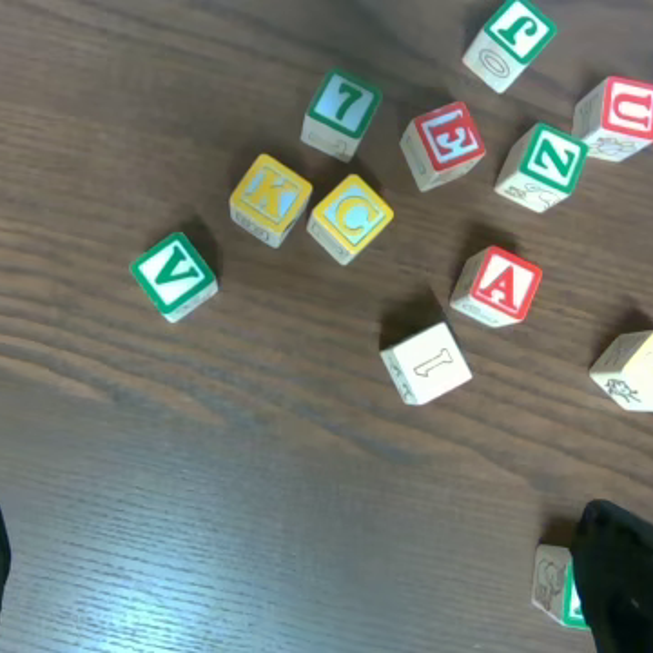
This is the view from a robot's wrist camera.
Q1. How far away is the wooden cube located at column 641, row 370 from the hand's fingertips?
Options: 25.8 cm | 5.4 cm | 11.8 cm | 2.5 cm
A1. 25.8 cm

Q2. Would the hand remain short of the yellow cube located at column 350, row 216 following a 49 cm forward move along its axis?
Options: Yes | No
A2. No

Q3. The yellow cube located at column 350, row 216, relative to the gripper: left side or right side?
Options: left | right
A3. right

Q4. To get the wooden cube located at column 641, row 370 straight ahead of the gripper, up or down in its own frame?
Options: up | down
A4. down

